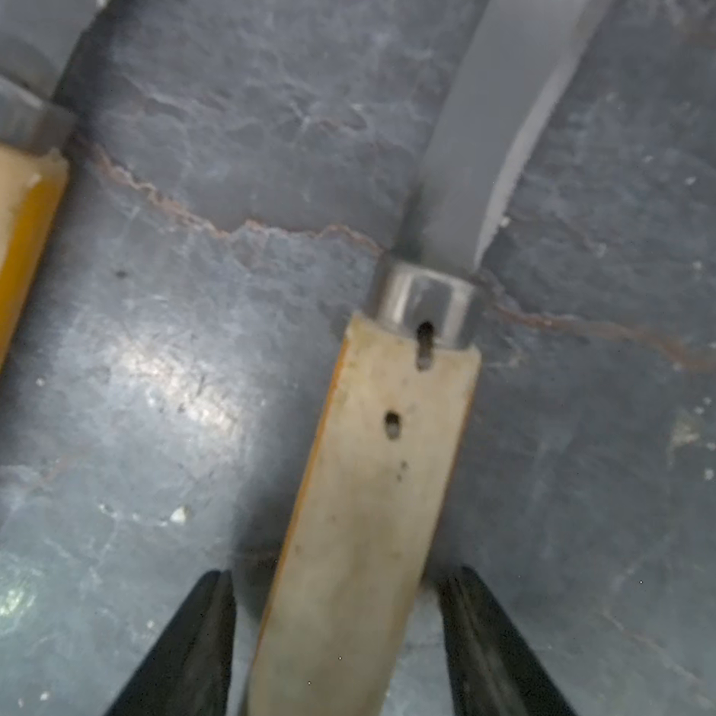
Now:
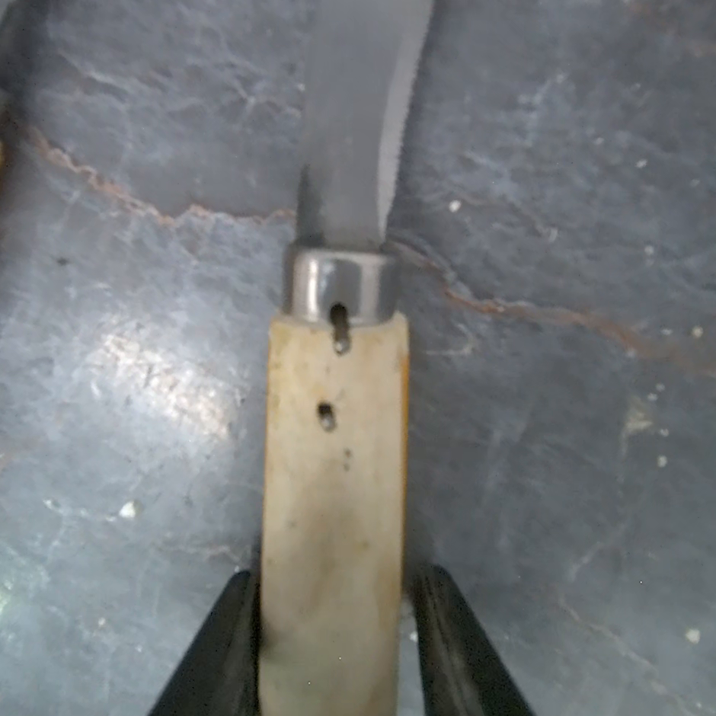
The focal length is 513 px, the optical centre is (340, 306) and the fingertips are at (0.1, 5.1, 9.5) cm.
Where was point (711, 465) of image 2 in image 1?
out of view
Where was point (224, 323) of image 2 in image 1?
[276, 334]
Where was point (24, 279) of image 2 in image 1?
[84, 291]
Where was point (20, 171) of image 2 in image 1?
[84, 188]
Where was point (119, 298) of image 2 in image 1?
[174, 309]
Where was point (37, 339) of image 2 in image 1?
[95, 348]
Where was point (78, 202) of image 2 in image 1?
[138, 218]
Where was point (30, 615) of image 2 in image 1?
[80, 616]
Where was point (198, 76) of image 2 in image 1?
[256, 97]
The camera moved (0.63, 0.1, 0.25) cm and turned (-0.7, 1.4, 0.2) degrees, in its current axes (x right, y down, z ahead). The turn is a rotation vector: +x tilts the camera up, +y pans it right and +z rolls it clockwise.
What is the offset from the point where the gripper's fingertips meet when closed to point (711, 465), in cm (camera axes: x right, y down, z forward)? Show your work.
Same point in image 1: out of view, so can't triangulate
Depth ≈ 8.8 cm
Right of the camera ≈ 6.3 cm
Down from the camera ≈ 2.5 cm
From the fingertips = (right, down, depth) − fingertips = (6.3, 2.5, 8.8) − (0.1, 5.1, 9.5) = (6.2, -2.6, -0.7) cm
Between the fingers? no
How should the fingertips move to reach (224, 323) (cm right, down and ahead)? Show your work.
Same point in image 1: (276, 334)
Lens distortion: small
Without the rotation = (276, 334) rotated by (0.7, -1.4, -0.2) degrees = (263, 328)
Disparity in x = 263 − 224 = 39 px
Pixels from centre = 263 − 340 = -77 px
Depth = (focal length × move right − pixels from centre × move ahead) / disparity = (513 × 0.63 − (-77) × 0.25) / 39 = (323.19 − (-19.25)) / 39 = 342.44 / 39 = 8.8 cm
Right of the camera = (x − centre x) × depth / focal length = (224 − 340) × 8.8 / 513 = -2.0 cm
Down from the camera = (y − centre y) × depth / focal length = (323 − 306) × 8.8 / 513 = 0.3 cm
From the fingertips = (right, down, depth) − fingertips = (-2.0, 0.3, 8.8) − (0.1, 5.1, 9.5) = (-2.1, -4.8, -0.7) cm
Between the fingers? no
